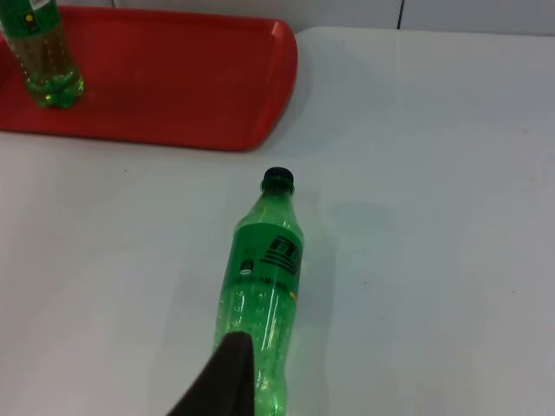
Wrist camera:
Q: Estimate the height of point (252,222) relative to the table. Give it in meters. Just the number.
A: 0.056
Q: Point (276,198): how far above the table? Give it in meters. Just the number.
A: 0.037
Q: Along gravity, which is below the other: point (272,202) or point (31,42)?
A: point (272,202)
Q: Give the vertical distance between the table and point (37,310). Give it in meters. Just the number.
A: 0.000
